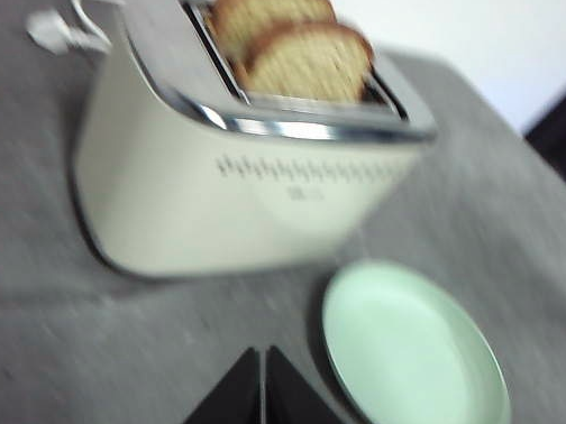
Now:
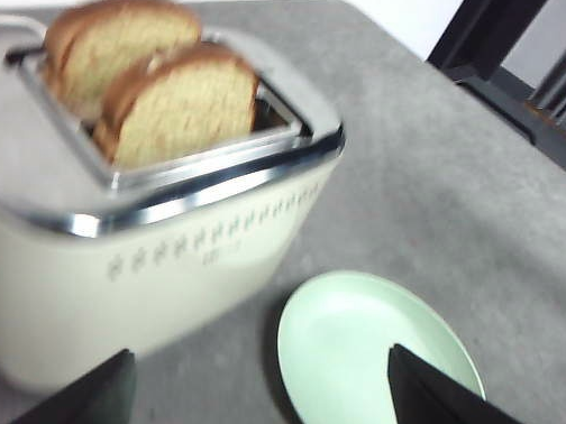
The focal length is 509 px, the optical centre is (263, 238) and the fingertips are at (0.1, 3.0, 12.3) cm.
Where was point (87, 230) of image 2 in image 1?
[216, 121]
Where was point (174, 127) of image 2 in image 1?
[296, 77]
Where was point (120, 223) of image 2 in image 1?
[240, 126]
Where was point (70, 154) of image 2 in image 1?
[215, 69]
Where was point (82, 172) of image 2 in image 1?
[221, 83]
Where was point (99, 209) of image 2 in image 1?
[228, 110]
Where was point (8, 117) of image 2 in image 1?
[177, 35]
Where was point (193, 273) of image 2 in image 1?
[280, 202]
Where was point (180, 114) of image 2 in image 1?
[303, 68]
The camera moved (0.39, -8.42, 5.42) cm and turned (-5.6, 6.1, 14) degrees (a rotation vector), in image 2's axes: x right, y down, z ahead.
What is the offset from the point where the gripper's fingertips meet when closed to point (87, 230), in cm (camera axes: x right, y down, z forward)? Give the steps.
Same point in image 1: (216, 121)
Lens distortion: small
Without the rotation = (216, 121) rotated by (5.6, -6.1, -14) degrees = (124, 87)
Shift in y = 87 - 230 = -143 px
Pixels from centre = 87 - 238 = -151 px
Depth = (focal length * move down - pixels from centre * move ahead) / shift = (509 * (-8.42) - (-151) * 5.42) / (-143) = (-4285.78 - (-818.42)) / (-143) = -3467.36 / (-143) = 24.2 cm
Right of the camera = (x - centre x) * depth / focal length = (87 - 263) * 24.2 / 509 = -8.4 cm
Down from the camera = (y - centre y) * depth / focal length = (230 - 238) * 24.2 / 509 = -0.4 cm
From the fingertips = (right, down, depth) - fingertips = (-8.4, -0.4, 24.2) - (0.1, 3.0, 12.3) = (-8.5, -3.4, 11.9) cm
Would the fingertips close on that exact spot? no
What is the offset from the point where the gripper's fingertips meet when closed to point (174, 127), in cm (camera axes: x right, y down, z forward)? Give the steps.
Same point in image 1: (296, 77)
Lens distortion: small
Without the rotation = (296, 77) rotated by (5.6, -6.1, -14) degrees = (195, 24)
Shift in y = 24 - 127 = -103 px
Pixels from centre = 24 - 238 = -214 px
Depth = (focal length * move down - pixels from centre * move ahead) / shift = (509 * (-8.42) - (-214) * 5.42) / (-103) = (-4285.78 - (-1159.88)) / (-103) = -3125.9 / (-103) = 30.3 cm
Right of the camera = (x - centre x) * depth / focal length = (174 - 263) * 30.3 / 509 = -5.3 cm
Down from the camera = (y - centre y) * depth / focal length = (127 - 238) * 30.3 / 509 = -6.6 cm
From the fingertips = (right, down, depth) - fingertips = (-5.3, -6.6, 30.3) - (0.1, 3.0, 12.3) = (-5.4, -9.6, 18.0) cm
Would the fingertips close on that exact spot? no
